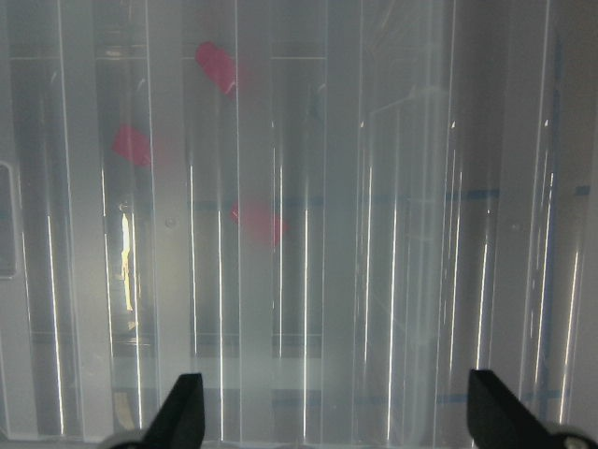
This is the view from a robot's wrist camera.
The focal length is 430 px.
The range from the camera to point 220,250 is thirty-four centimetres.
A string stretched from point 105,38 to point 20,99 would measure eight centimetres.
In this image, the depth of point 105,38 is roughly thirty-two centimetres.
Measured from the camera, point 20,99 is thirty-two centimetres away.
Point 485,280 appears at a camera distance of forty-nine centimetres.
